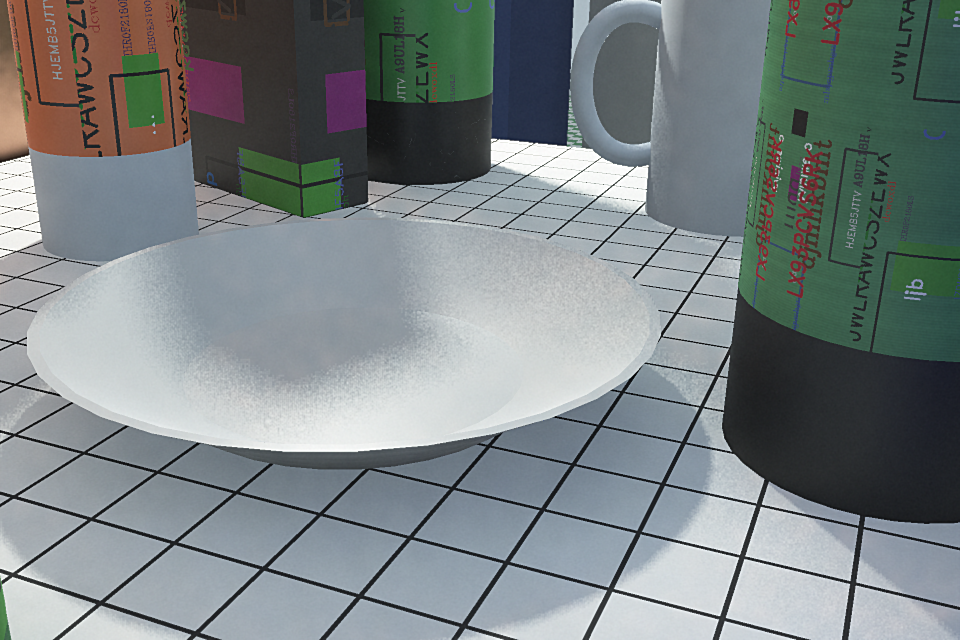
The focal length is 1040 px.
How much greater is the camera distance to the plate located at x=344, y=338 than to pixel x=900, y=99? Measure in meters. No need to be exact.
The plate located at x=344, y=338 sits 0.11 meters further back.
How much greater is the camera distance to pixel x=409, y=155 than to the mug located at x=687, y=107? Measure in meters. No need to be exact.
Pixel x=409, y=155 sits 0.07 meters further back.
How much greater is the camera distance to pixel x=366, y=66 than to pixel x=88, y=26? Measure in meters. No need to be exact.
Pixel x=366, y=66 sits 0.13 meters further back.
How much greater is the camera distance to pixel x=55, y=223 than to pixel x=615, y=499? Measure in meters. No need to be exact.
Pixel x=55, y=223 sits 0.15 meters further back.
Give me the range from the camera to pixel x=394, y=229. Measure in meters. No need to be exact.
Its depth is about 0.36 meters.
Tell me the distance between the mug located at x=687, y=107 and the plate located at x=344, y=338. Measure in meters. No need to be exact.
Around 0.19 meters, point to point.
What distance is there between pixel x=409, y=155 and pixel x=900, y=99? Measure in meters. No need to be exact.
About 0.32 meters.
